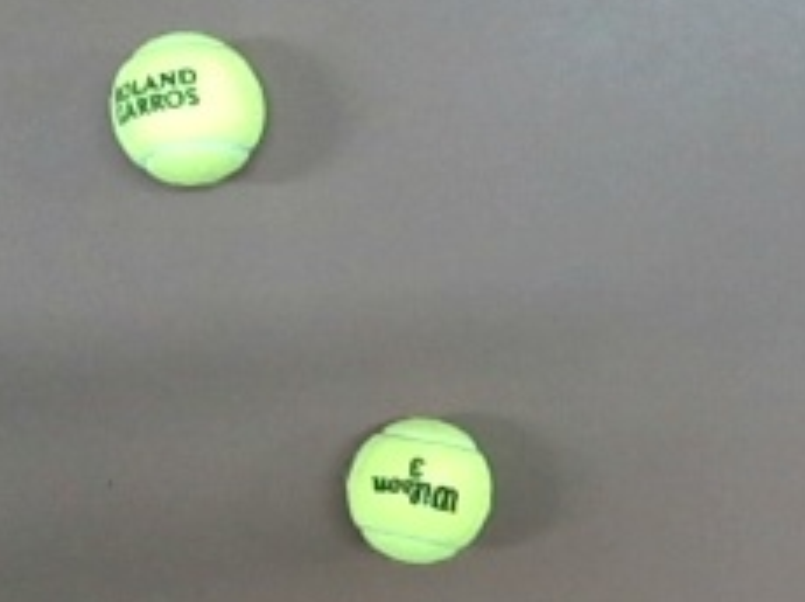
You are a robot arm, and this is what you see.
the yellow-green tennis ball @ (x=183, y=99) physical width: 2.6 inches
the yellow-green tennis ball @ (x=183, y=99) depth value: 23.2 inches
